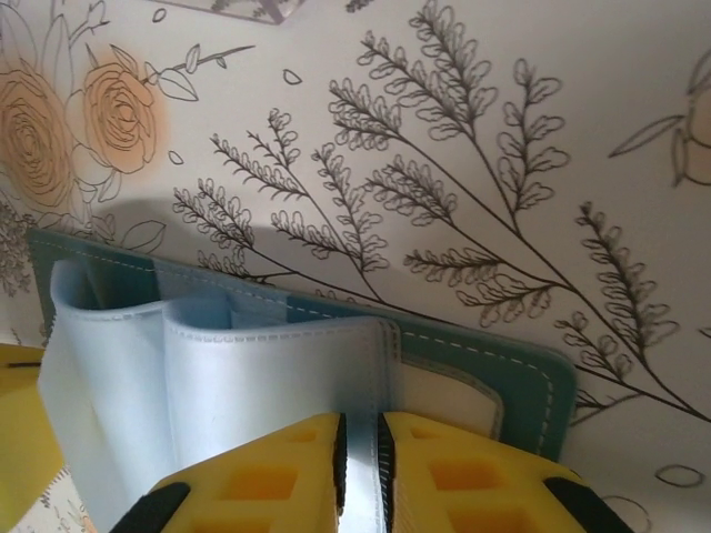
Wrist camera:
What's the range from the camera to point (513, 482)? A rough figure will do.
Point (513, 482) sits about 6cm away.
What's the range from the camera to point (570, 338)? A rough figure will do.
Point (570, 338) sits about 7cm away.
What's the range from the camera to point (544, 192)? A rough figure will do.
Point (544, 192) sits about 7cm away.
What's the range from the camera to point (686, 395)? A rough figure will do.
Point (686, 395) sits about 7cm away.
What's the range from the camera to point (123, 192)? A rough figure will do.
Point (123, 192) sits about 11cm away.
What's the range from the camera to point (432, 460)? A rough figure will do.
Point (432, 460) sits about 7cm away.
